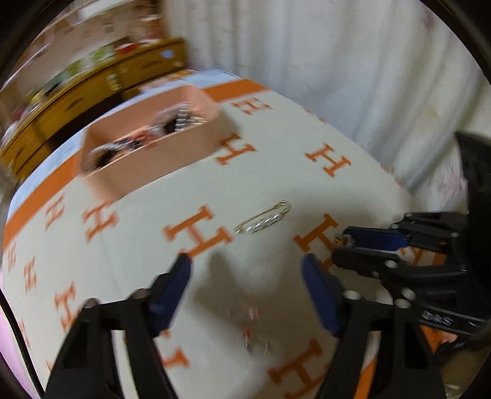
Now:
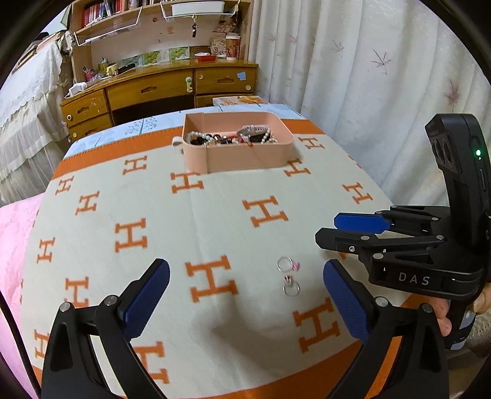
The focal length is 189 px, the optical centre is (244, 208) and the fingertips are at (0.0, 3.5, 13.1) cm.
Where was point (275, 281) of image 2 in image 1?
[232, 343]
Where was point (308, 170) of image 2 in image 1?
[252, 146]
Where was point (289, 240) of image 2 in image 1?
[240, 274]
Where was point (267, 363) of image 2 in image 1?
out of view
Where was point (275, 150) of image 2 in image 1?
[191, 136]
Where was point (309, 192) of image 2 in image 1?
[257, 181]
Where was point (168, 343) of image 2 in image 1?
out of view
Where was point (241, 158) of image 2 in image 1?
[150, 164]
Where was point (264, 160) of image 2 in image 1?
[182, 154]
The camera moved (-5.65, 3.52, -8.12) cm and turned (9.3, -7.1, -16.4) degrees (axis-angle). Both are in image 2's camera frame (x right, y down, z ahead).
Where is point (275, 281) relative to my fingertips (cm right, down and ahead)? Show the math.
Same point in image 1: (232, 343)
Lens distortion: too large to triangulate
Depth by eye: about 18.1 cm
Right of the camera: about 3.2 cm
Down from the camera: about 7.4 cm
Offset = (right, down, depth) - fingertips = (3.2, 7.4, 18.1) - (0.0, 3.5, 13.1) = (3.2, 3.9, 5.0) cm
Would closing now pinch that exact spot? no
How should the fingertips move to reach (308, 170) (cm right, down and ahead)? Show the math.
Same point in image 1: (252, 146)
Lens distortion: too large to triangulate
Depth by eye: about 30.1 cm
Right of the camera: about 10.8 cm
Down from the camera: about -6.4 cm
Offset = (right, down, depth) - fingertips = (10.8, -6.4, 30.1) - (0.0, 3.5, 13.1) = (10.8, -9.9, 17.0) cm
Would closing now pinch that exact spot? no
